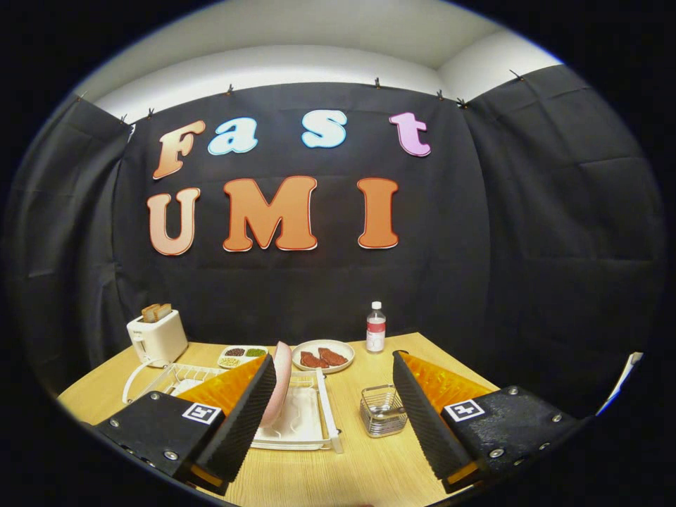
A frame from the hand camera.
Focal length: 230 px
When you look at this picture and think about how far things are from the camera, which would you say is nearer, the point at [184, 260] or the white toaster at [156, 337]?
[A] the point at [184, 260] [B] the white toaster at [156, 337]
[B]
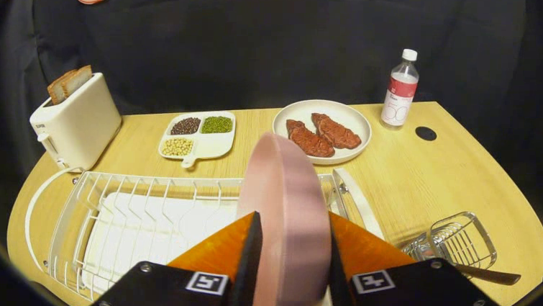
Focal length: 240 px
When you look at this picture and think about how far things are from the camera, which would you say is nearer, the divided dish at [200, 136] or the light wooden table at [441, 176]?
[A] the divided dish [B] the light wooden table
[B]
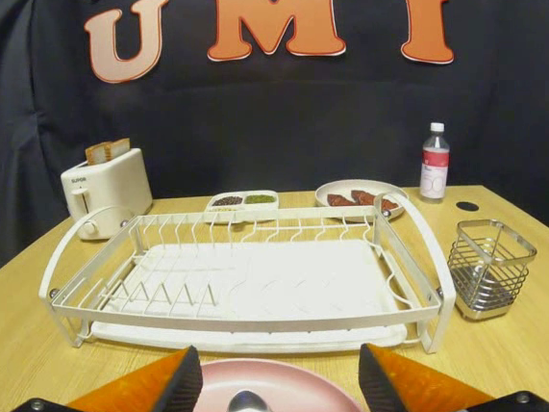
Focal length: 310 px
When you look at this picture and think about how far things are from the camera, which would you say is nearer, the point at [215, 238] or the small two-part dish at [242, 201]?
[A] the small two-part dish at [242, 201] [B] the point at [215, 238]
[B]
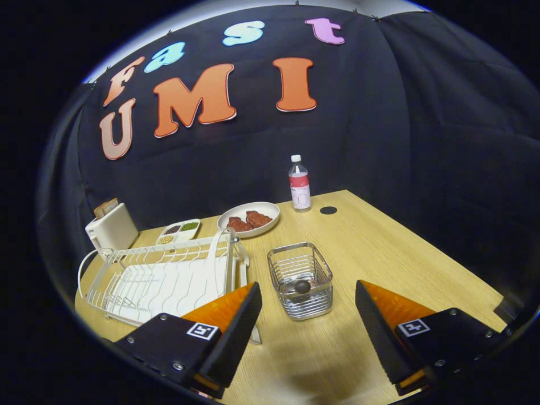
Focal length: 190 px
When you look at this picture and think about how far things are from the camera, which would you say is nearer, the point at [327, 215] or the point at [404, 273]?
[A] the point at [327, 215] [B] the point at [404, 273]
[B]
